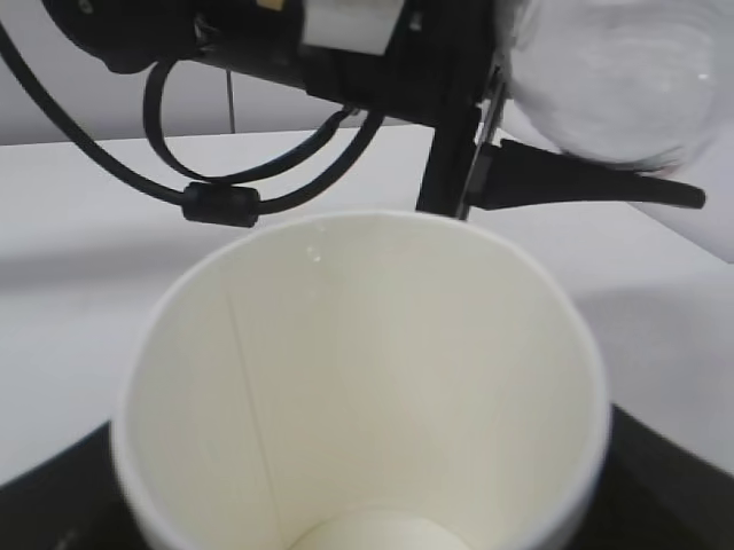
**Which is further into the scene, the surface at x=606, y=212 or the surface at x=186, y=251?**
The surface at x=606, y=212

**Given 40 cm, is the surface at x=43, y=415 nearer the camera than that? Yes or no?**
Yes

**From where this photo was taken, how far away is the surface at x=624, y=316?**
About 34.0 cm

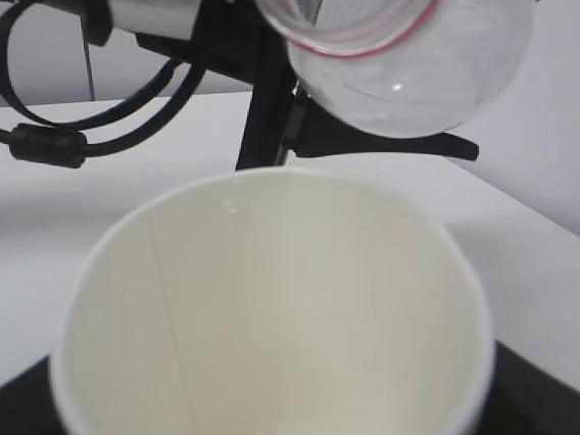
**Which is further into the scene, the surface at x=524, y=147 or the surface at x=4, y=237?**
The surface at x=524, y=147

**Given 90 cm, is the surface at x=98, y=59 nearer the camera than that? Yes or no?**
Yes

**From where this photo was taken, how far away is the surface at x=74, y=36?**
About 61.6 cm

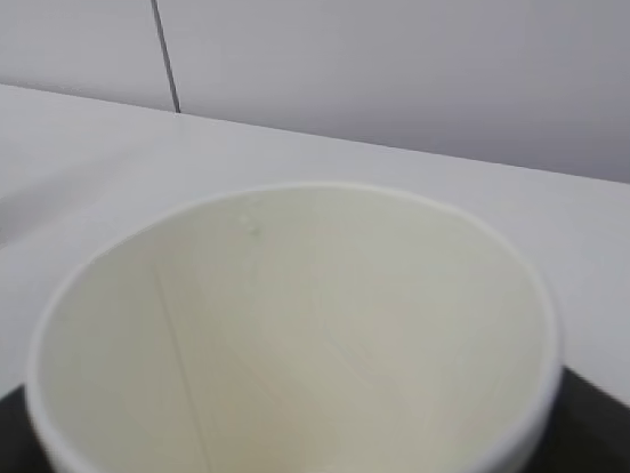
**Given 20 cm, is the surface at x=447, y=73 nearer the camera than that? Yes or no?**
No

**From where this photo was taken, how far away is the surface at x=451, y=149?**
About 35.6 cm

